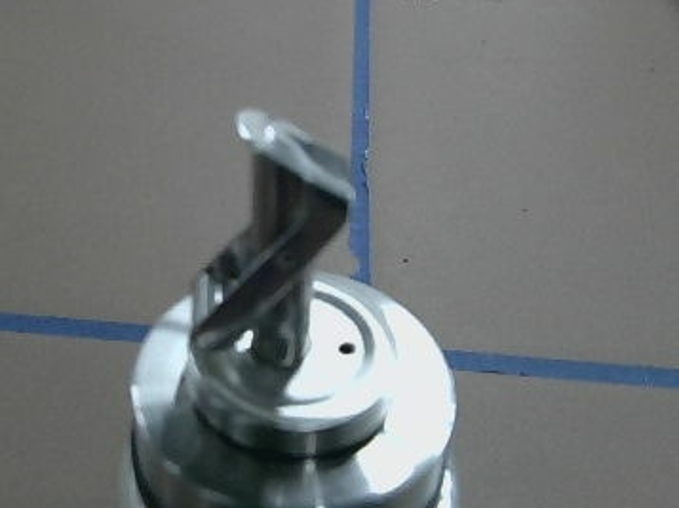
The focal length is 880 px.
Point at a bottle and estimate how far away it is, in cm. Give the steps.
Position in the image: (290, 501)
Edges: (133, 408), (453, 414)
Size in pixels = sqrt((453 - 133)**2 + (414 - 408)**2) = 320 px
Actual size ~ 4.9 cm
Depth = focal length * actual size / size in pixels = 880 * 4.9 / 320 = 13.5 cm
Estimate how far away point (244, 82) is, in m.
0.51
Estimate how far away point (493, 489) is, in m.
0.31
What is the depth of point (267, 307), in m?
0.12
